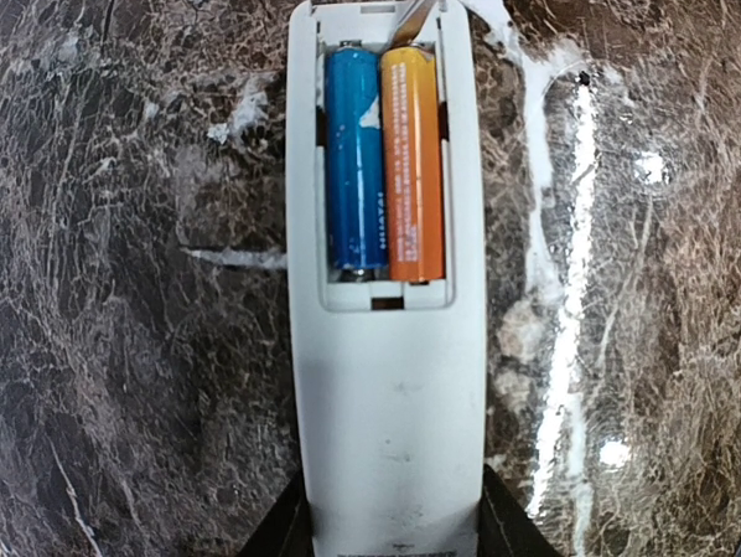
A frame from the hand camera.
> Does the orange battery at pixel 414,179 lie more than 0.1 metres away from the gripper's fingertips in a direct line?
no
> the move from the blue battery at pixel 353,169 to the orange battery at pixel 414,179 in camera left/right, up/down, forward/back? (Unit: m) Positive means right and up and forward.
[+0.011, -0.002, -0.001]
